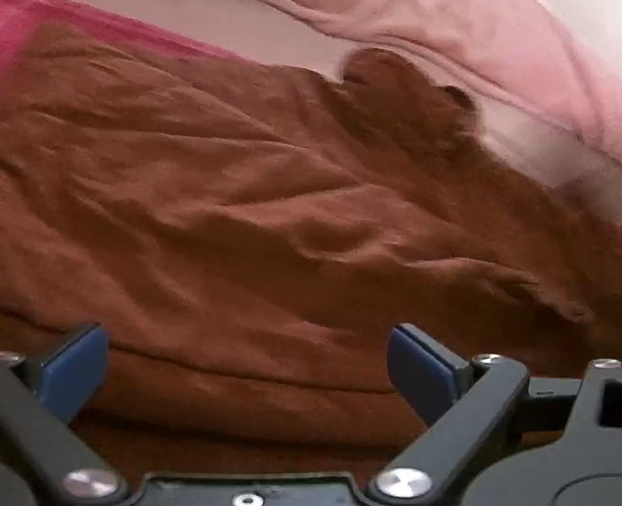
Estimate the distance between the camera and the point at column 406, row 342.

0.136 m

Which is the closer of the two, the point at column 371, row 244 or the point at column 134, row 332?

the point at column 134, row 332

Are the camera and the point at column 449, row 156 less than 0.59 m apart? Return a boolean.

true

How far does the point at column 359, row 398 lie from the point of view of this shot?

0.219 m

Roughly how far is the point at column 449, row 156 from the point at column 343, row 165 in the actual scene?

0.107 m

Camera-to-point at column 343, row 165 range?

0.346 m

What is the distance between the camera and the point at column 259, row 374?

0.199 m

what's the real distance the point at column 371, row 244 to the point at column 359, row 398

0.089 m

